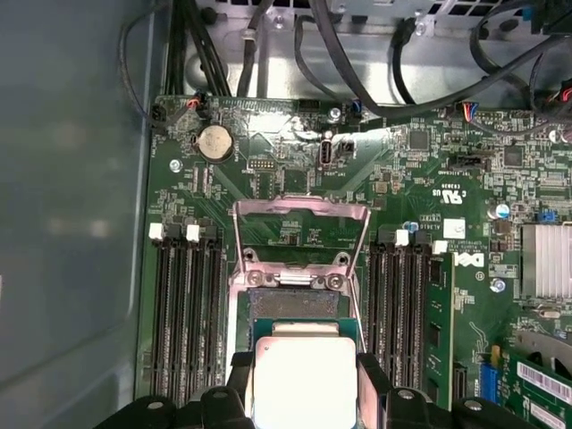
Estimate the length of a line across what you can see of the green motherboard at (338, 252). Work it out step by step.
Real size ≈ 22.8 cm
Endpoints: (144, 249), (532, 255)
Size in the image = sqrt((532 - 144)^2 + (255 - 249)^2) = 388 px
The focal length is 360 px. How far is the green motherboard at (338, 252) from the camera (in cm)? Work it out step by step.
Depth = focal length * real size / size in the image = 360 * 22.8 / 388 = 21.2 cm
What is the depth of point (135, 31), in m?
0.190
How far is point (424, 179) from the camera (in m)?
0.213
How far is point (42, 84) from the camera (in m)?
0.117
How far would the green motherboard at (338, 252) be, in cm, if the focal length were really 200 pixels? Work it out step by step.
Depth = focal length * real size / size in the image = 200 * 22.8 / 388 = 11.8 cm
